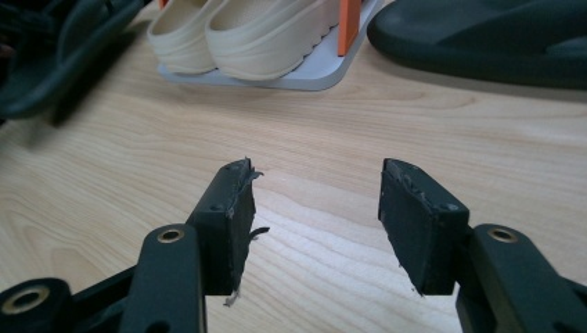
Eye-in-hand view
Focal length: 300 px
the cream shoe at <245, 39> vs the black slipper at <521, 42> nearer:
The black slipper
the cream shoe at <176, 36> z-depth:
11.2 inches
